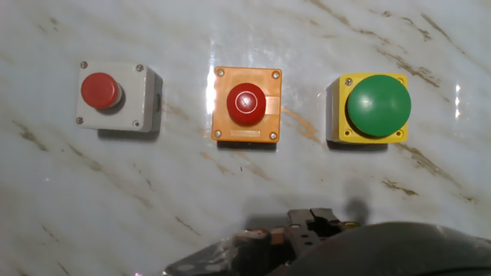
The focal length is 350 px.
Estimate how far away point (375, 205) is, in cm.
42.5
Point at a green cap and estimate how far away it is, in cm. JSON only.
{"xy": [379, 100], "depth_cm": 34.1}
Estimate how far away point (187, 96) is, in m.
0.429
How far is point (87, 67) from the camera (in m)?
0.361
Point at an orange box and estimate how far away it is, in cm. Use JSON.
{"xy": [248, 111], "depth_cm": 34.1}
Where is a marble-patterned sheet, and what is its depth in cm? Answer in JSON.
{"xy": [116, 202], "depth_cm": 42.5}
